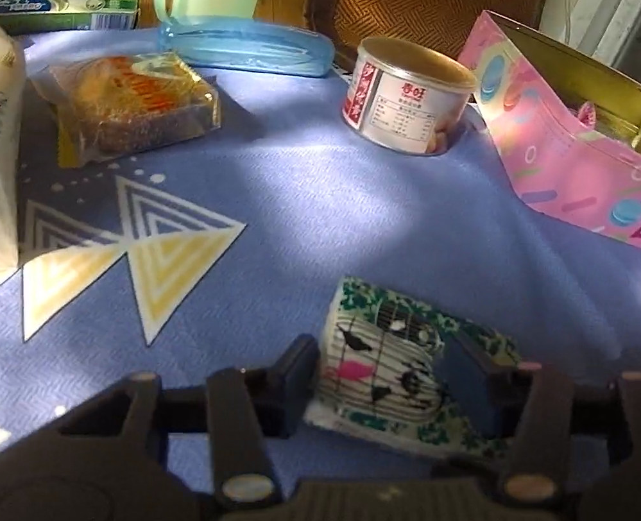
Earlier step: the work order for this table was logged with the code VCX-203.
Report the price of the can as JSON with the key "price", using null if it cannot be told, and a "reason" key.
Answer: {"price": null, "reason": "The can's price cannot be told from the photo."}
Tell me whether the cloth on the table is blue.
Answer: Yes, it is blue.
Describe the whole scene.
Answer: A table covered with a blue cloth printed with white and yellow triangles holds several items, including a wrapped snack, a can, a clear blue container and an open pink tin. A small packet with a green leafy and birdcage pattern lies near the dark gripper jaws at the bottom of the view. Patches of sunlight fall across the cloth.
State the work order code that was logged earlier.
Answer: The logged work order code was VCX-203.
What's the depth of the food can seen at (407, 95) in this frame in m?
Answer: roughly 0.285 m
